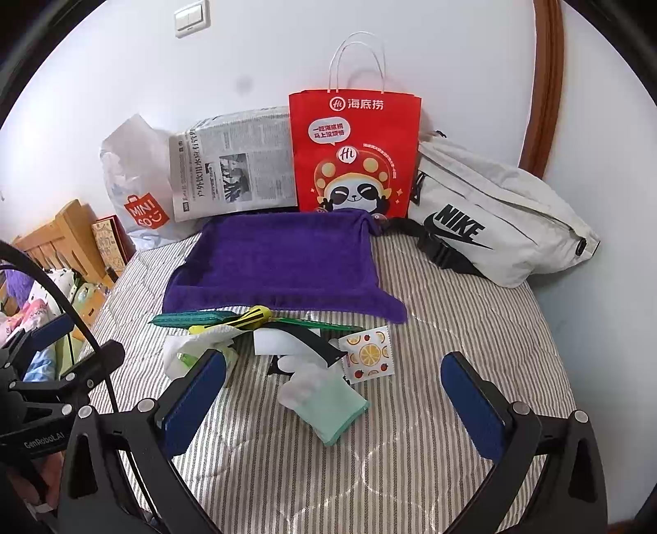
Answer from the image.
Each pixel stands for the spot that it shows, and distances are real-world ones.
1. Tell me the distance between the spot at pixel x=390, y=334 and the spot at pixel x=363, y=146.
Around 32.6 centimeters.
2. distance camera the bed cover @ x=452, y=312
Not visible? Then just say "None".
Around 36.5 centimeters.
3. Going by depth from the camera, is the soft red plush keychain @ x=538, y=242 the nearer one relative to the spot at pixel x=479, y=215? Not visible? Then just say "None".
None
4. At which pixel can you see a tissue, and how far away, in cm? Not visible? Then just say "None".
x=193, y=345, 24.5 centimeters
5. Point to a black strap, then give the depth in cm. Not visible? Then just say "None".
x=312, y=343, 26.8 centimeters
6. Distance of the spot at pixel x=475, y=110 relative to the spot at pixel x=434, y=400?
Around 58.1 centimeters.
